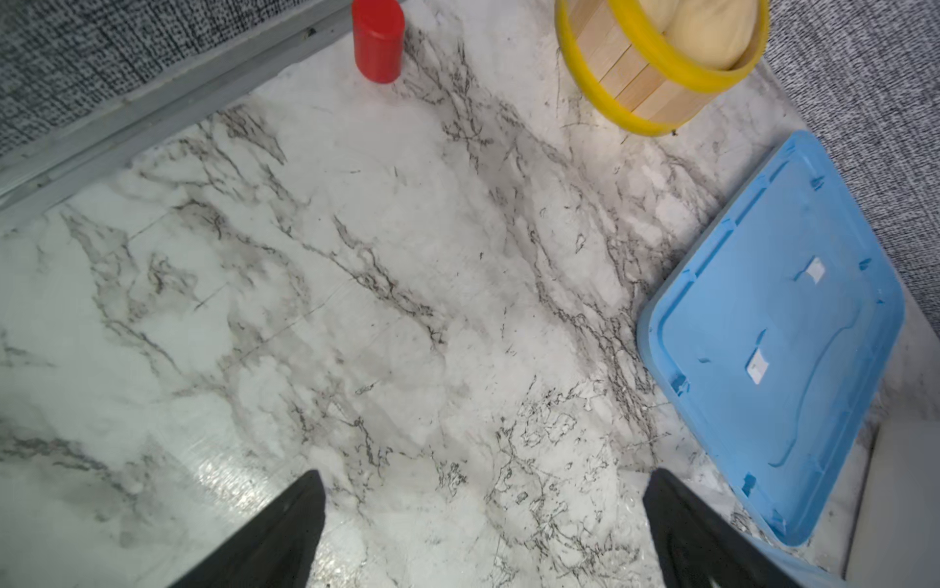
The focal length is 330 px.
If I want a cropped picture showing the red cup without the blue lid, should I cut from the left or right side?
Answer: Right
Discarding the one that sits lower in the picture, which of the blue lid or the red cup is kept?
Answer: The red cup
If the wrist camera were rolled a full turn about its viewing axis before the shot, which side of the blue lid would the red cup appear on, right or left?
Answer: Left
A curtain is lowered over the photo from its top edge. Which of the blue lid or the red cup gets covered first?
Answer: The red cup
